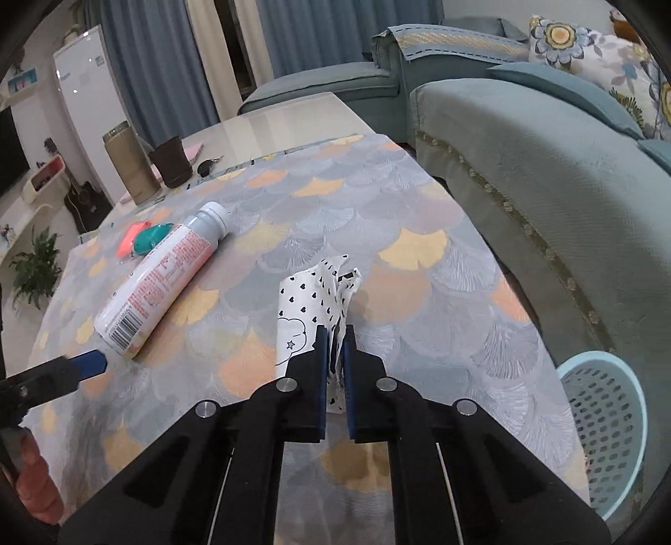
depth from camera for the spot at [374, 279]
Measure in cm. 18.4 cm
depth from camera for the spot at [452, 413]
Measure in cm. 6.7 cm
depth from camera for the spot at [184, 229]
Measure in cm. 21.4 cm
